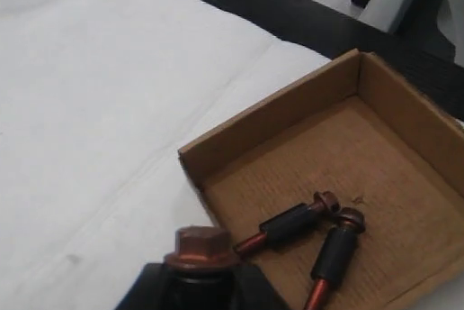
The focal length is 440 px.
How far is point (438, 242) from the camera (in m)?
0.283
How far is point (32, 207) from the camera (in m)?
0.343
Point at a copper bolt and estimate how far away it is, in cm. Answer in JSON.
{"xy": [203, 250], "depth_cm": 10.8}
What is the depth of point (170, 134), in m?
0.358
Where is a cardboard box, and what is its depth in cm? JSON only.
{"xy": [351, 131], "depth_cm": 33.2}
